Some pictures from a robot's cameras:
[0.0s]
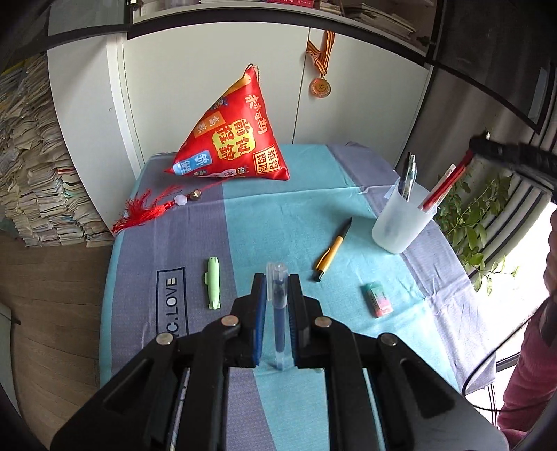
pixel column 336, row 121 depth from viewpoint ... 26.2 in
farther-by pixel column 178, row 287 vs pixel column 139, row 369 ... 7.2 in
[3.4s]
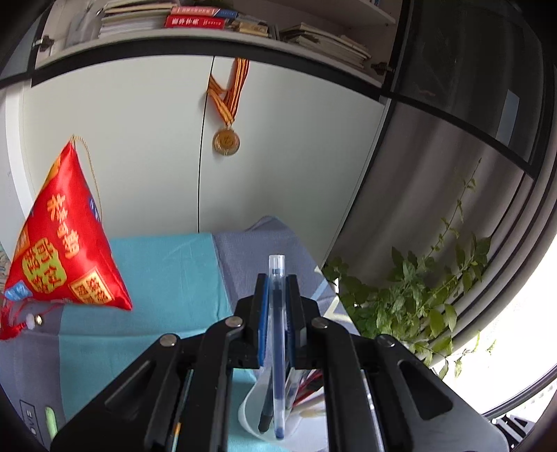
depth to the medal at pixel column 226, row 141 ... 17.6 in
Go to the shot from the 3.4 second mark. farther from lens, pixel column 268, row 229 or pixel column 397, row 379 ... pixel column 268, row 229
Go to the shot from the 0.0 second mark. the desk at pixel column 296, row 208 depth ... 13.4 in
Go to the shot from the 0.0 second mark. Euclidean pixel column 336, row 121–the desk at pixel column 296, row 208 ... 19.8 in
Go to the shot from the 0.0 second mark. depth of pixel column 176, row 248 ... 10.6 in
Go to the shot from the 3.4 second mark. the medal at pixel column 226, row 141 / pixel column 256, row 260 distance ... 11.2 in
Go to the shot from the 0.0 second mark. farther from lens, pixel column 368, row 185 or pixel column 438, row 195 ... pixel column 368, row 185
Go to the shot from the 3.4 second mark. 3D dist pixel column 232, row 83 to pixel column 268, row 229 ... 12.8 in
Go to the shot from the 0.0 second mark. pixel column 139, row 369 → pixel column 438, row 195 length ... 13.4 in
